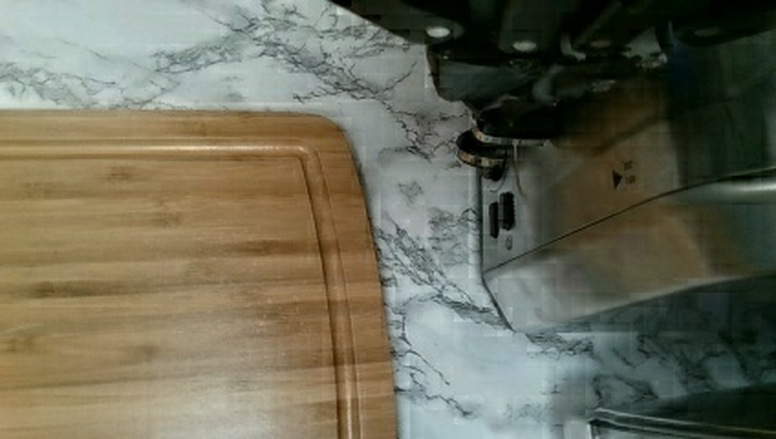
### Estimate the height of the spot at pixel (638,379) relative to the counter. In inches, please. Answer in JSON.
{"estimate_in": 0}

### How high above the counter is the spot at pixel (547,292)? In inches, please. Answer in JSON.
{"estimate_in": 3}

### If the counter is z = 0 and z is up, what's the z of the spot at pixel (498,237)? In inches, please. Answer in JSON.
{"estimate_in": 2}

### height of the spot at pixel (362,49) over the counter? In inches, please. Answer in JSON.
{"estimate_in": 0}

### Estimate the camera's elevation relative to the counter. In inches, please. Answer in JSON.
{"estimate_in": 11}

